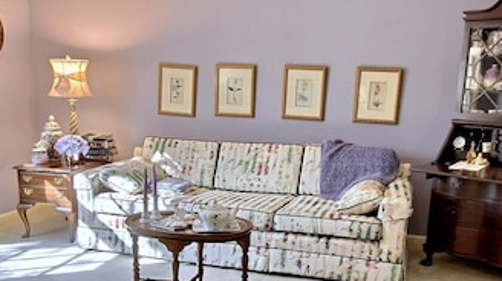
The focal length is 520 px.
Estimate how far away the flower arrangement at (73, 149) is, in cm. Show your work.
Opposite edges: (53, 147), (89, 147)
Real size ~ 29.6 cm
Size in pixels = 89 - 53 = 36 px
Depth = focal length * real size / size in pixels = 520 * 29.6 / 36 = 427.6 cm
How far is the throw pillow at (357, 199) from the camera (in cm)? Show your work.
Opposite edges: (334, 203), (379, 203)
Real size ~ 29.7 cm
Size in pixels = 379 - 334 = 45 px
Depth = focal length * real size / size in pixels = 520 * 29.7 / 45 = 343.2 cm
